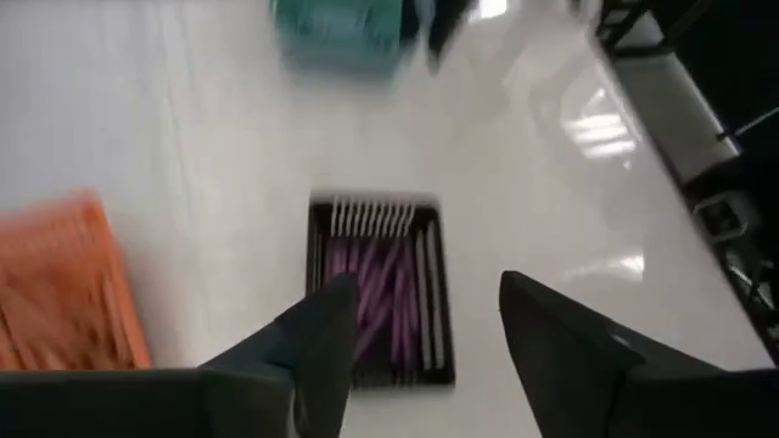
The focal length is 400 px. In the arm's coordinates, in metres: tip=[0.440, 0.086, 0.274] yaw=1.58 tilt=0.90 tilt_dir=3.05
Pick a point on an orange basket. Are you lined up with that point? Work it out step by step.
Orange basket: pixel (57, 243)
Going straight down, the gripper lands at: (369, 404)
Gap right in the image ~ -0.254 m
Gap up in the image ~ 0.105 m
Image right, in the arm's axes = (cos(yaw), sin(yaw)) = (cos(1.58), sin(1.58)) = (-0.009, 1.000)
Image up, in the arm's axes = (-sin(yaw), cos(yaw)) = (-1.000, -0.009)
Move = gap right * image right + gap up * image up = -0.254 * (-0.009, 1.000) + 0.105 * (-1.000, -0.009) = (-0.103, -0.255) m
Goal = tip + move = (0.440, 0.086) + (-0.103, -0.255) = (0.337, -0.169) m
Distance to move = sqrt((-0.103)**2 + (-0.255)**2) = 0.275 m
Lined up (within 0.02 m)? 0.275 >= 0.02, so no
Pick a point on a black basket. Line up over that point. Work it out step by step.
Black basket: pixel (360, 219)
Going straight down, the gripper lands at: (369, 404)
Gap right in the image ~ -0.016 m
Gap up in the image ~ 0.148 m
Image right, in the arm's axes = (cos(yaw), sin(yaw)) = (cos(1.58), sin(1.58)) = (-0.009, 1.000)
Image up, in the arm's axes = (-sin(yaw), cos(yaw)) = (-1.000, -0.009)
Move = gap right * image right + gap up * image up = -0.016 * (-0.009, 1.000) + 0.148 * (-1.000, -0.009) = (-0.148, -0.017) m
Goal = tip + move = (0.440, 0.086) + (-0.148, -0.017) = (0.292, 0.069) m
Distance to move = sqrt((-0.148)**2 + (-0.017)**2) = 0.149 m
Already lined up (within 0.02 m)? 0.149 >= 0.02, so no
